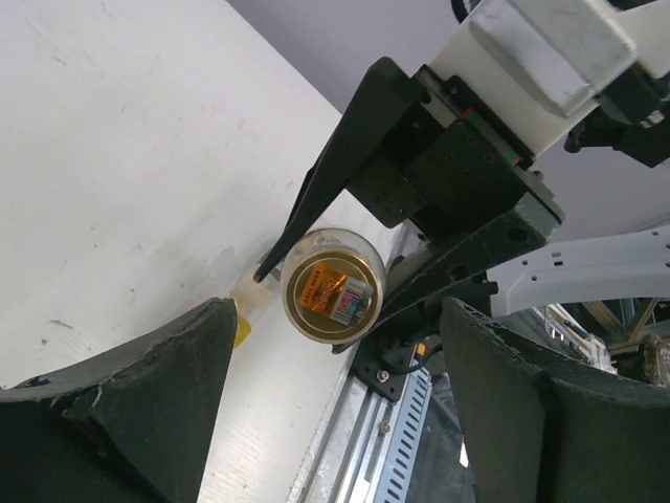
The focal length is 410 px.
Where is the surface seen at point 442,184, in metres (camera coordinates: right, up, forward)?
(0.050, 0.033, 0.193)

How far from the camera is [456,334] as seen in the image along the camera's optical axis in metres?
0.124

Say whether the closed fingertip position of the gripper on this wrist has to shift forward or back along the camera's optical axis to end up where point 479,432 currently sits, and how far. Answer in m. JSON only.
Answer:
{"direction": "back", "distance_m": 0.047}

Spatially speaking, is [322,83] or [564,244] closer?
[564,244]

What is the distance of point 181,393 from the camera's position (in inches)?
3.97

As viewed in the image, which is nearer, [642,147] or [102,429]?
[102,429]

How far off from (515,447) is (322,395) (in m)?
0.352

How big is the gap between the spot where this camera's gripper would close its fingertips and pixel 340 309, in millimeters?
14

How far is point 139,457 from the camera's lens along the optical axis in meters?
0.080

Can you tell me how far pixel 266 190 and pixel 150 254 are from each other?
16.2 centimetres

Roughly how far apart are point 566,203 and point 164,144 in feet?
1.958

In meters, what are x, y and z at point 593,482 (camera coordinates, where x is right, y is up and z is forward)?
(0.038, -0.034, 0.060)

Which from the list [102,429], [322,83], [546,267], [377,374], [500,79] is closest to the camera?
[102,429]

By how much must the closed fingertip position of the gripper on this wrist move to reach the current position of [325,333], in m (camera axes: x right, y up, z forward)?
(-0.004, -0.013, 0.015)

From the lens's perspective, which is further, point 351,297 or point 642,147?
point 642,147

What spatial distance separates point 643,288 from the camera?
365 millimetres

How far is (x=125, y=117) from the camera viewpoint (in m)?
0.412

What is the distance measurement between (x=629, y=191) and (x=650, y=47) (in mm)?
618

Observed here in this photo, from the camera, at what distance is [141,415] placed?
0.081 meters

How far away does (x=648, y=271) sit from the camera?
0.356 metres

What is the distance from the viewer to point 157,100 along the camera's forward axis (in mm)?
445

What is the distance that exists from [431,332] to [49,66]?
473 mm

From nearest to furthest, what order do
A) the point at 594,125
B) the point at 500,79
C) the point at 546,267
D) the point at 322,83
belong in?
the point at 500,79, the point at 594,125, the point at 546,267, the point at 322,83

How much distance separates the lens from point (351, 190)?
246mm

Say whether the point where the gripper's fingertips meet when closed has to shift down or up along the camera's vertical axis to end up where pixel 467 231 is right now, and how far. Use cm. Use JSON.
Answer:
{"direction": "up", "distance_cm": 2.9}

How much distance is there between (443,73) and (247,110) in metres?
0.402

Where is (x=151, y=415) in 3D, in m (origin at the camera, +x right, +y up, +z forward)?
(-0.039, -0.033, 0.085)
